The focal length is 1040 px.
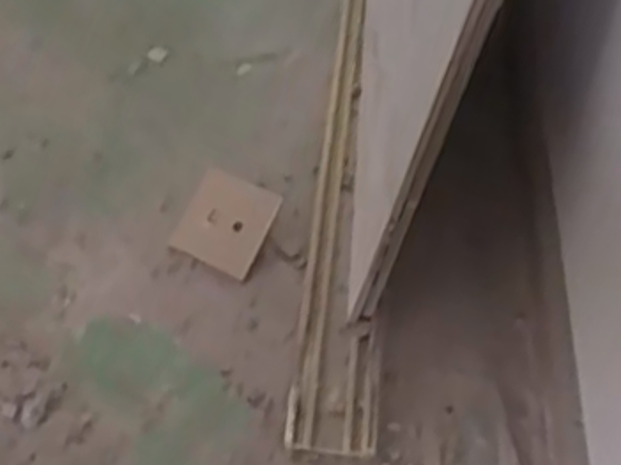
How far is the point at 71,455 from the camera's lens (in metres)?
0.866

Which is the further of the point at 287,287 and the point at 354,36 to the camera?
the point at 354,36

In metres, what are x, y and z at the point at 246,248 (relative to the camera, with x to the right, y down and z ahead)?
(-0.061, 0.015, 1.002)

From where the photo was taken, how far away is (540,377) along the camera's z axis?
898mm

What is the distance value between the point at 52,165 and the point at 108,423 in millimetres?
359

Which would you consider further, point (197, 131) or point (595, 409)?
point (595, 409)

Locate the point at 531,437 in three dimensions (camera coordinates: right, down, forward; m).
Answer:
(0.186, 0.173, 0.868)

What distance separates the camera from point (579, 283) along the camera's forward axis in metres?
1.402

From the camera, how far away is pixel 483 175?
1473mm

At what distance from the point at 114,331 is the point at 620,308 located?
725 millimetres

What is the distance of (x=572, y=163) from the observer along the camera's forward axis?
1.250 meters

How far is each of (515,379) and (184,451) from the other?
0.290 meters

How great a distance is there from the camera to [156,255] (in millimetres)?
1030

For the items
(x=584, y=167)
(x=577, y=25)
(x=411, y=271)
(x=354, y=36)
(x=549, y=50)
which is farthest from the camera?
(x=411, y=271)

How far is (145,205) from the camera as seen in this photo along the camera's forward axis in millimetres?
1053

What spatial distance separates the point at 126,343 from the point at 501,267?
723 mm

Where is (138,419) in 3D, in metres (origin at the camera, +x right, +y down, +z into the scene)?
(-0.145, 0.159, 0.891)

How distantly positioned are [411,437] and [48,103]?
0.612 meters

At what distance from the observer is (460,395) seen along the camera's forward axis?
2.989ft

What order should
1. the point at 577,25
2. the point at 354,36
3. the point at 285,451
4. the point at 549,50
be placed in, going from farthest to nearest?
the point at 354,36 → the point at 549,50 → the point at 577,25 → the point at 285,451

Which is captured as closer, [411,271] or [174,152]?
[174,152]

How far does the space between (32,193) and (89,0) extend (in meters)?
0.419

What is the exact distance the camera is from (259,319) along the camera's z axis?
3.202 feet
